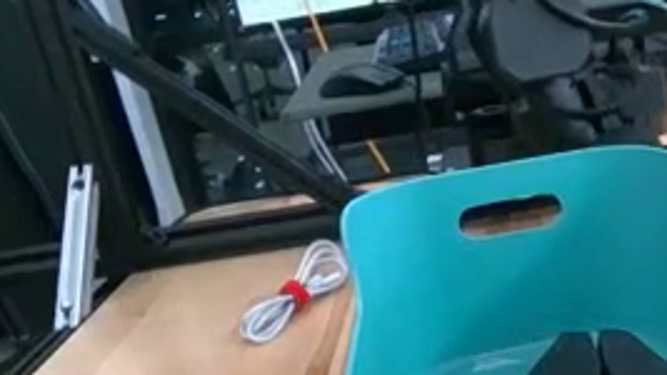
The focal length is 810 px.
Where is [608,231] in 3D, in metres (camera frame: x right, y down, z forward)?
(0.154, 0.024, 0.436)

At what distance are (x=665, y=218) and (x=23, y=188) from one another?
3055 mm

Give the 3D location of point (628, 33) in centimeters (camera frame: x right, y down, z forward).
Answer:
(19.0, -10.1, 50.2)

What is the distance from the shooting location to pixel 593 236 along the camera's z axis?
0.443m

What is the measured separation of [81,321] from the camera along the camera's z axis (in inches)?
28.75

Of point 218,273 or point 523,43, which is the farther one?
point 218,273

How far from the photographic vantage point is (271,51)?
11.525 feet

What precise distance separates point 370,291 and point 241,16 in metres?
2.923

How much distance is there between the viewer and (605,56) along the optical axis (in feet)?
1.712

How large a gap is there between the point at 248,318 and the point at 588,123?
287mm

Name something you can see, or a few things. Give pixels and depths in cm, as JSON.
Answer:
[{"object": "bin", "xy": [583, 248], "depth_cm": 44.8}]

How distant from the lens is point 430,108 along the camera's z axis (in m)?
1.107

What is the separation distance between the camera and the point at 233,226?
2.765ft

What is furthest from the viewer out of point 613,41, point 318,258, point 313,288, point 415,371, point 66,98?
point 66,98

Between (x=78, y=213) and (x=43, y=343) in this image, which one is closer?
(x=43, y=343)

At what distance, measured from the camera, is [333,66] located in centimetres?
135.7

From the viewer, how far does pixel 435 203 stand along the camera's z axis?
45.7 centimetres

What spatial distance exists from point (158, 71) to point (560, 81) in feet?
1.286
